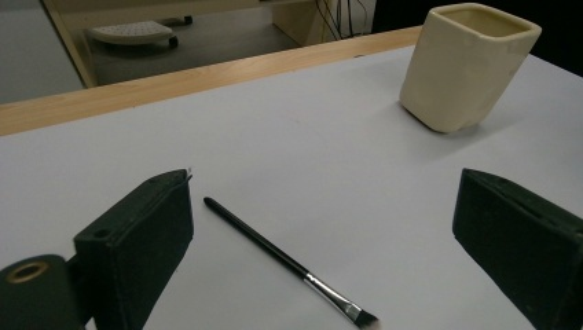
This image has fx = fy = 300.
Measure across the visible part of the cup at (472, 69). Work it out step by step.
True size: about 10.3 cm
Edges: (418, 37), (505, 89)
Size in pixels = sqrt((505 - 418)^2 + (89 - 37)^2) = 101 px
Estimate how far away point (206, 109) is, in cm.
33.3
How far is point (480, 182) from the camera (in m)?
0.083
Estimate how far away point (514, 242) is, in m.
0.072
